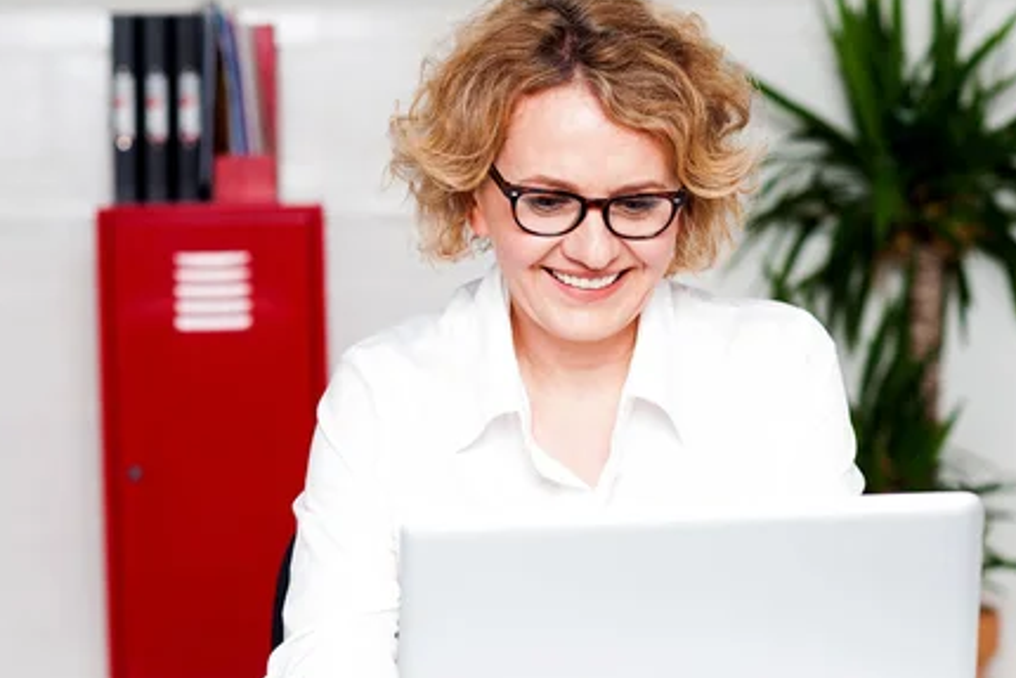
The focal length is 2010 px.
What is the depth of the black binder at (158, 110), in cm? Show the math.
Opposite edges: (157, 16), (157, 202)
Real size ≈ 35.9 cm
Size in pixels = 202 − 16 = 186 px
Depth = focal length × real size ÷ size in pixels = 2010 × 35.9 ÷ 186 = 388.0 cm
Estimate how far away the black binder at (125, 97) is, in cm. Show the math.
Opposite edges: (124, 15), (124, 204)
Real size ≈ 36.4 cm
Size in pixels = 204 − 15 = 189 px
Depth = focal length × real size ÷ size in pixels = 2010 × 36.4 ÷ 189 = 387.1 cm
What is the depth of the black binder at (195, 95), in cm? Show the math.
Opposite edges: (195, 12), (195, 200)
Real size ≈ 36.0 cm
Size in pixels = 200 − 12 = 188 px
Depth = focal length × real size ÷ size in pixels = 2010 × 36.0 ÷ 188 = 384.9 cm
